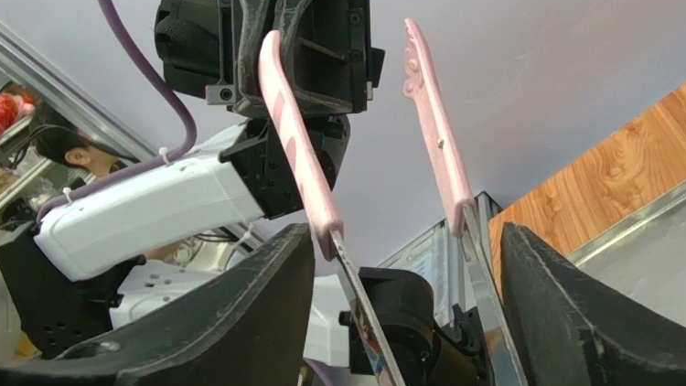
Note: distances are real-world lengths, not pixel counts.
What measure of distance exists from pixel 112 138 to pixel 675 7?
695 millimetres

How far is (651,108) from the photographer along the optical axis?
613 mm

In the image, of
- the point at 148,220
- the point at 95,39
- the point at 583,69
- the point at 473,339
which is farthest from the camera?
the point at 95,39

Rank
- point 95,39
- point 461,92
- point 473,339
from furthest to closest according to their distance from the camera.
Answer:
point 95,39
point 461,92
point 473,339

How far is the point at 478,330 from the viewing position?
585 millimetres

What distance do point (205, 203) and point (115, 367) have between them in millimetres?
364

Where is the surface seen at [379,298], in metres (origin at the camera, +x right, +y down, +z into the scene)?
(0.031, 0.087, 0.492)

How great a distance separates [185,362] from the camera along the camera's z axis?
6.9 centimetres

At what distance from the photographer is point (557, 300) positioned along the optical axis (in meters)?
0.090

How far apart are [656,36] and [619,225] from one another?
0.743ft

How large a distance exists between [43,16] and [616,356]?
80.6 centimetres

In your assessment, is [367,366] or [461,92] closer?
[367,366]

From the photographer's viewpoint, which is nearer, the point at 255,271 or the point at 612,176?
the point at 255,271

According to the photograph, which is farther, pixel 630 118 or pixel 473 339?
pixel 630 118

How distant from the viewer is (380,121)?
73.4cm

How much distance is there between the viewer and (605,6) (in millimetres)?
592

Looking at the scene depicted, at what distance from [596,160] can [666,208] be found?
5.49 inches

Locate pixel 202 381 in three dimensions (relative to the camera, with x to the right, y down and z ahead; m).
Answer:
(-0.016, 0.022, 0.072)

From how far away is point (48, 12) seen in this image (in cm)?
72.8

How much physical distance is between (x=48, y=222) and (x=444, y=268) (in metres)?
0.436

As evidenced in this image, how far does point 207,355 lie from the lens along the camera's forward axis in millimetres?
75

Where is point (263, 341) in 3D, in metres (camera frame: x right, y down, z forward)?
(-0.012, 0.024, 0.098)

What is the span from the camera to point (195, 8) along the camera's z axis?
35.1 cm
